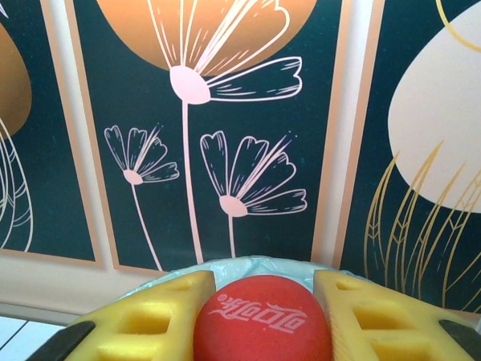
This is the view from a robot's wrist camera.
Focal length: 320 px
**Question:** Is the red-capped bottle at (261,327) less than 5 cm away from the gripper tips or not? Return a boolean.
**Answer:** True

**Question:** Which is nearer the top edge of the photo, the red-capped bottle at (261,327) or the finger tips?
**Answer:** The finger tips

